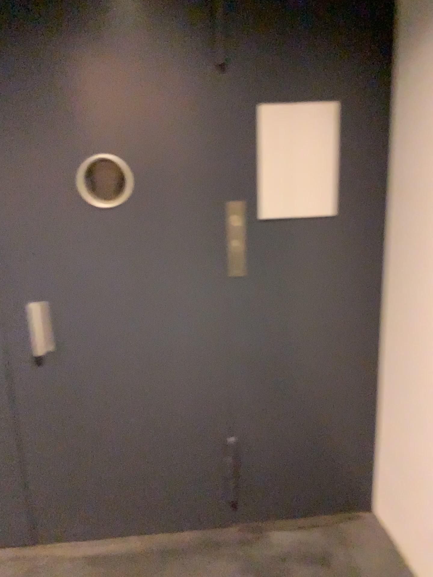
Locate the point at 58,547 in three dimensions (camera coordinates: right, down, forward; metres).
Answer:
(-0.68, 1.15, 2.11)

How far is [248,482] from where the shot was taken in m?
2.16

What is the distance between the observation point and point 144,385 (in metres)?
2.02

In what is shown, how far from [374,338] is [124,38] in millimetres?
1500

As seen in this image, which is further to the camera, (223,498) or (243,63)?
(223,498)

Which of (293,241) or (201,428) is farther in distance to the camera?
(201,428)

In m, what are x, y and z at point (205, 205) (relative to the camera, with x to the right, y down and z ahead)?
(-0.04, -0.30, 1.88)

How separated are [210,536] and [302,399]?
74cm

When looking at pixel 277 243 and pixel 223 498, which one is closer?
pixel 277 243

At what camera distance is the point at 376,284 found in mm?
1977

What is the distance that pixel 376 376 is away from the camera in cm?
199

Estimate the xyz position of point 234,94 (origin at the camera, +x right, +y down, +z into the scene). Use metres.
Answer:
(0.07, -0.70, 1.81)

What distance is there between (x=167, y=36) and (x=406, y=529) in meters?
2.07

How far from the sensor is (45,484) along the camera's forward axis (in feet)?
6.82

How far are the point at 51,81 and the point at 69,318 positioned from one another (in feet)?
2.87

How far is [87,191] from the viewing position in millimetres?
1819

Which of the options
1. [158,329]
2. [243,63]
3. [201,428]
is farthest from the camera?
[201,428]

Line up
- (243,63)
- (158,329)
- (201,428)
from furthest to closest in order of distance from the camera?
1. (201,428)
2. (158,329)
3. (243,63)

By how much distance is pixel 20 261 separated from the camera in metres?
1.85

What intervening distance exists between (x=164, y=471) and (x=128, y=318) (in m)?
0.72

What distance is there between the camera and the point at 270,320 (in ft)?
6.56

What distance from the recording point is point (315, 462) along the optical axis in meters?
2.21

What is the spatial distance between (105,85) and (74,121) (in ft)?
0.56
